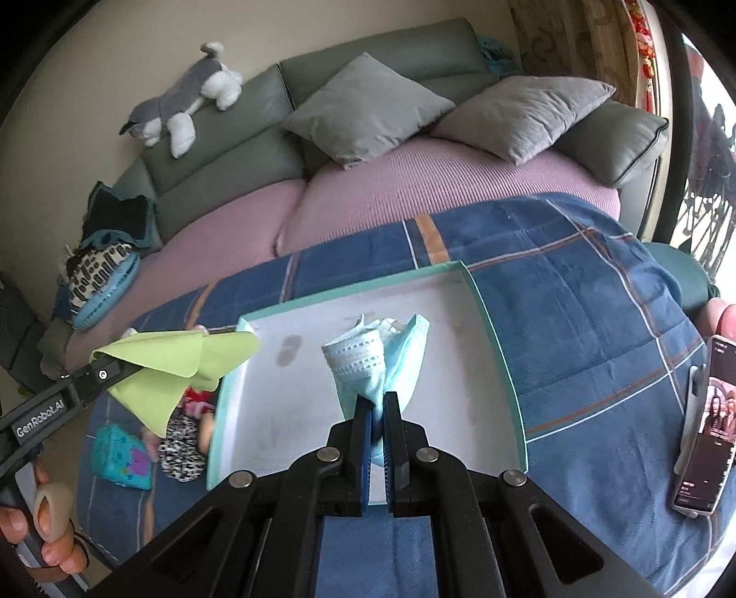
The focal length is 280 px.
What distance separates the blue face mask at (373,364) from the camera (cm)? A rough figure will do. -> It's about 11 cm away.
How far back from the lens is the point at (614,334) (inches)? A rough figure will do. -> Somewhere near 8 in.
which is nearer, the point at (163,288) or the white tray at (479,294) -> The white tray at (479,294) is in front.
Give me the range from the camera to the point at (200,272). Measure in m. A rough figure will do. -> 0.59 m, roughly.
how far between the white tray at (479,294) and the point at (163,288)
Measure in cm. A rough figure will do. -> Looks like 78 cm.
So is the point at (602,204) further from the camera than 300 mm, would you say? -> yes
